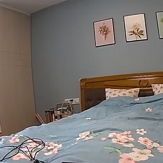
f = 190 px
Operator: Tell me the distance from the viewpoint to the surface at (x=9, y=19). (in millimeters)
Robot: 2809 millimeters
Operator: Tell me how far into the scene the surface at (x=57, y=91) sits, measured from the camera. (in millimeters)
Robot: 2966 millimeters
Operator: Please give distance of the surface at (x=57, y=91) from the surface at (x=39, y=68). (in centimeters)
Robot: 55.3 centimeters
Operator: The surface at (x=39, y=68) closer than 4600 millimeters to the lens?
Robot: yes
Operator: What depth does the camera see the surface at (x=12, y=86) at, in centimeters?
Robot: 275.9 centimeters
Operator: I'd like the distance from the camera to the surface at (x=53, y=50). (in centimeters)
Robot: 301.7 centimeters
